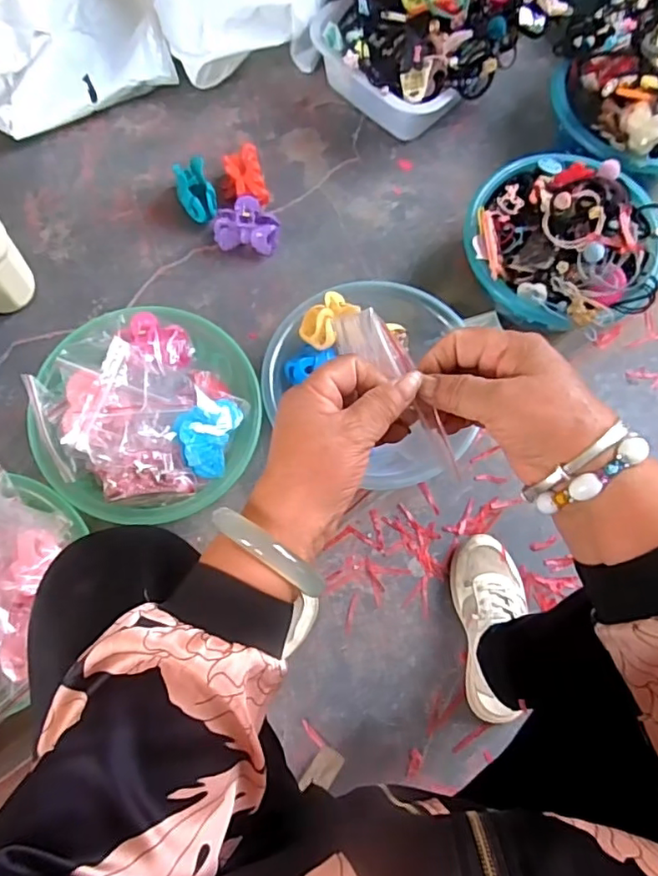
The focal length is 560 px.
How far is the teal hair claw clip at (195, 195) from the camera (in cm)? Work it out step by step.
Endpoints: (179, 164), (202, 225)
Physical size ~ 8.3 cm
Size in pixels = sqrt((202 - 179)**2 + (225 - 164)**2) = 65 px
Distance = focal length * physical size / size in pixels = 560 * 8.3 / 65 = 71.5 cm
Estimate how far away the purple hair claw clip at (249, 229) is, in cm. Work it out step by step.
Endpoints: (211, 226), (279, 226)
Physical size ~ 8.5 cm
Size in pixels = 279 - 211 = 68 px
Distance = focal length * physical size / size in pixels = 560 * 8.5 / 68 = 70.0 cm
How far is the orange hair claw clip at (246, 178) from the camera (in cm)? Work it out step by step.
Endpoints: (245, 143), (264, 206)
Physical size ~ 8.6 cm
Size in pixels = sqrt((264 - 245)**2 + (206 - 143)**2) = 66 px
Distance = focal length * physical size / size in pixels = 560 * 8.6 / 66 = 73.0 cm
